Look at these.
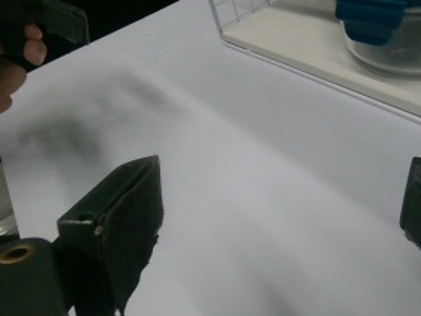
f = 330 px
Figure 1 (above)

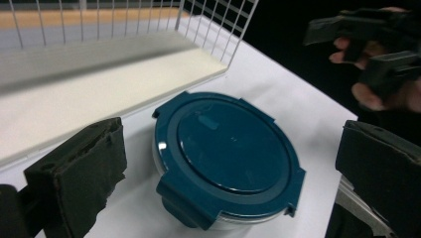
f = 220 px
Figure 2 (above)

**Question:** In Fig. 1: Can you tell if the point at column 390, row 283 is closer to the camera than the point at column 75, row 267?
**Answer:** No

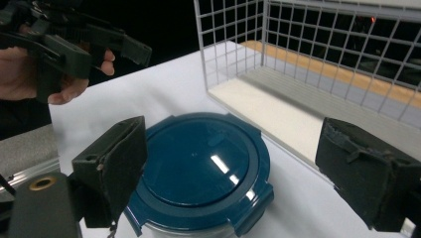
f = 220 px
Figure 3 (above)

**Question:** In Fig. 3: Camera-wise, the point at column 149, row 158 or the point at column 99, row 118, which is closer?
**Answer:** point at column 149, row 158

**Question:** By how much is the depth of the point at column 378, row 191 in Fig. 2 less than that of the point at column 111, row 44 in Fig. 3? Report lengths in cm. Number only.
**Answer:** 18.8

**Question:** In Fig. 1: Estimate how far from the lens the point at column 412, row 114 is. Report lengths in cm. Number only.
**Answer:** 22.1

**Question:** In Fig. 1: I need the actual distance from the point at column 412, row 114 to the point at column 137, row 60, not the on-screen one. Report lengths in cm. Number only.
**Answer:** 33.5

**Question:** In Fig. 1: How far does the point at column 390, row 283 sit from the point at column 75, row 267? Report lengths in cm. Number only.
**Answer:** 15.0

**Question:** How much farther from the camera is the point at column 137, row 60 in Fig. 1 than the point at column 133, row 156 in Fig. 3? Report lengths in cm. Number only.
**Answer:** 35.3

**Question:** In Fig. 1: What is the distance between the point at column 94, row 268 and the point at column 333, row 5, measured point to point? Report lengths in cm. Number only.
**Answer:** 38.2

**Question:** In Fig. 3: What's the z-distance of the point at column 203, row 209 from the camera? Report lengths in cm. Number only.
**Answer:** 17.2

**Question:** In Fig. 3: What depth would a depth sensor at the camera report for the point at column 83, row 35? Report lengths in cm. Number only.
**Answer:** 23.8

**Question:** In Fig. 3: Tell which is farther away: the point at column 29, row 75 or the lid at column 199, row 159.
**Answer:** point at column 29, row 75

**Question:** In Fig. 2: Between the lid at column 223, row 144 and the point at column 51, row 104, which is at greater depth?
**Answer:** point at column 51, row 104

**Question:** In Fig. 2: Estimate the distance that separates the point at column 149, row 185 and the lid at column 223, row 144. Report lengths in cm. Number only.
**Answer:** 9.0

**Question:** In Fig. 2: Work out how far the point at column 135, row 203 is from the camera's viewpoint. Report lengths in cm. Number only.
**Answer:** 20.4

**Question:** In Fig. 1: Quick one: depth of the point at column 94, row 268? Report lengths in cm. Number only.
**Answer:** 6.8

